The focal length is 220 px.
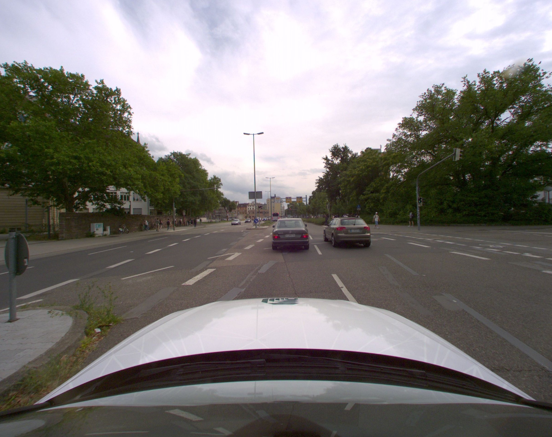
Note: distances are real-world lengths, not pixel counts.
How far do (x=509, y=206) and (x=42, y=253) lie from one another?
3808 centimetres

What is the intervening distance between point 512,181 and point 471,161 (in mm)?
6944

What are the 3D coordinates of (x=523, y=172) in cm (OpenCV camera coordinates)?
(2611, -479, 2328)

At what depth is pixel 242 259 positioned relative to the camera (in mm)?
7976

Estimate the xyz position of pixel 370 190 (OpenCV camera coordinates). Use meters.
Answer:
(14.41, -4.20, 33.84)

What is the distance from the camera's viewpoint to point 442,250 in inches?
371

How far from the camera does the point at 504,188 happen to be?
22.4 meters

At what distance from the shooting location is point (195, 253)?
9587mm

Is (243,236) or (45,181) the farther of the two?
(45,181)

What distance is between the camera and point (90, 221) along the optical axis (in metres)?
21.7

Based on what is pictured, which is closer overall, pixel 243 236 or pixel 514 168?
pixel 243 236

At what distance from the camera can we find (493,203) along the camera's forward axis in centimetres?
2271

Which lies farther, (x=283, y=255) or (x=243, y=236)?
(x=243, y=236)

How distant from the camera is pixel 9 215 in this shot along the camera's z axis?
94.6 feet

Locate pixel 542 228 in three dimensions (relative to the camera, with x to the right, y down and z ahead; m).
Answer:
(23.99, 0.84, 19.91)

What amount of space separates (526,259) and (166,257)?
42.4 ft

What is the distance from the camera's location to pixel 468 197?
23.4 m

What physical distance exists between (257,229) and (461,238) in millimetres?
18025

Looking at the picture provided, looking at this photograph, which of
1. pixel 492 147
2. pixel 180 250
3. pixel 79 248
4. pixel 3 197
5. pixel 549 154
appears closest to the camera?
pixel 180 250

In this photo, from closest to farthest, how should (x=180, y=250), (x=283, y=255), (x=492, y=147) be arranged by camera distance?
(x=283, y=255), (x=180, y=250), (x=492, y=147)

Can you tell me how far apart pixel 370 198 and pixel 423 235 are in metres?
19.1

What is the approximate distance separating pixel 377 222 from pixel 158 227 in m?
28.3

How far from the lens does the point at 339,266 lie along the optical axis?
6.67 meters
